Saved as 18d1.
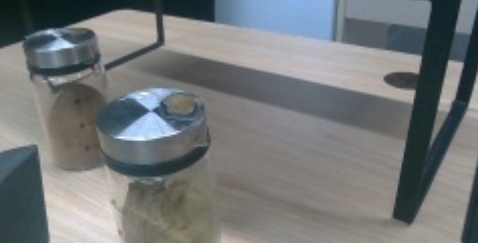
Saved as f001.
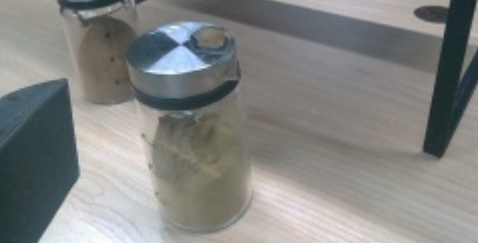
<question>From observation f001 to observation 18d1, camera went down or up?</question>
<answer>up</answer>
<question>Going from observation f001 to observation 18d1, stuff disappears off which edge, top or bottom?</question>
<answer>bottom</answer>
